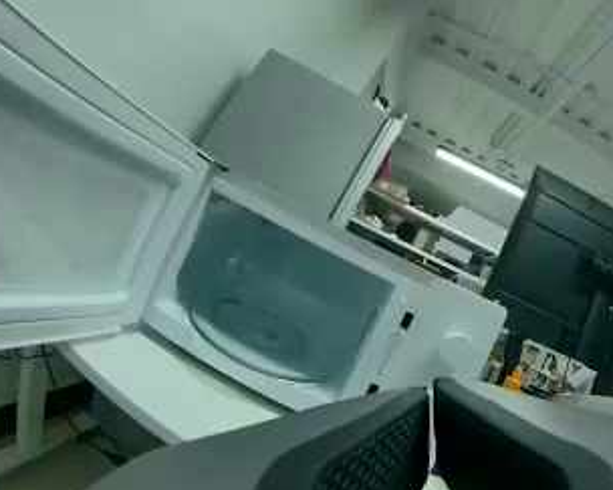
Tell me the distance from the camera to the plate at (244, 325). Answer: I'd estimate 0.54 m.
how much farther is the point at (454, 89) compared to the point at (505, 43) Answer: About 0.81 m further away.
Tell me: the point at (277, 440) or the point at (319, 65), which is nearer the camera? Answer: I'd say the point at (277, 440).
